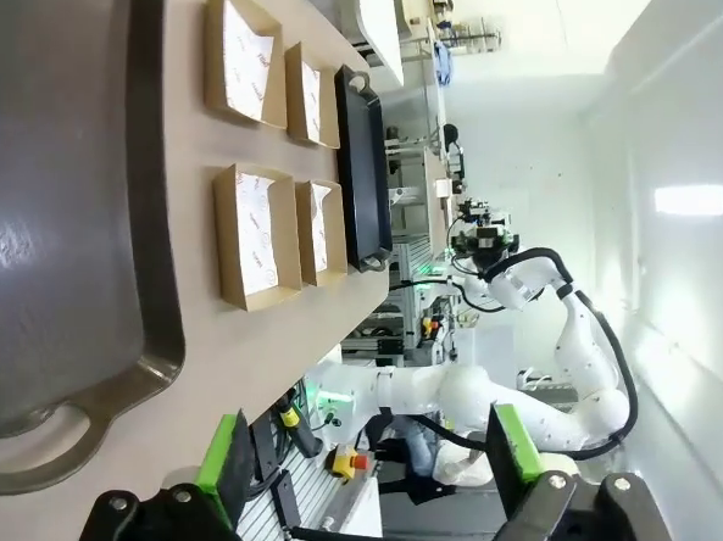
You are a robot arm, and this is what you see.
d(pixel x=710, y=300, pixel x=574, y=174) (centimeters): 249
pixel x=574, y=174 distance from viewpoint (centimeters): 440
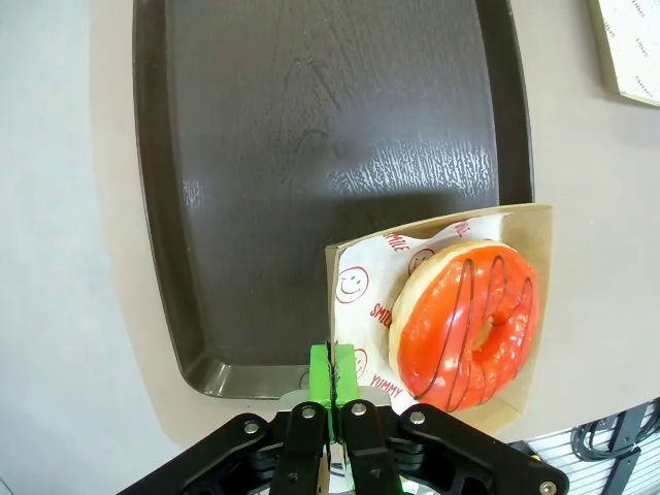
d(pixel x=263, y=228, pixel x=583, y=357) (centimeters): 32
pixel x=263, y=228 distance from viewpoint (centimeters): 28
